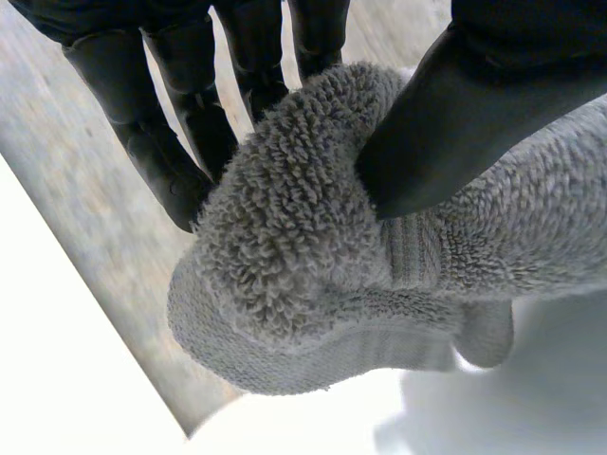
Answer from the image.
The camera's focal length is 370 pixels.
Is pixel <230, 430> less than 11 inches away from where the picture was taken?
No
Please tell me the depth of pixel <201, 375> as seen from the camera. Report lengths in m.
About 0.588 meters
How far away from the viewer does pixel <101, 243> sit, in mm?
About 566 millimeters
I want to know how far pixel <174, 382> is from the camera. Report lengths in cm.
About 58.6 centimeters
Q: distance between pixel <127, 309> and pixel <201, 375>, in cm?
About 15.6 centimeters
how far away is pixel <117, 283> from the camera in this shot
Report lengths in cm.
About 57.2 centimeters
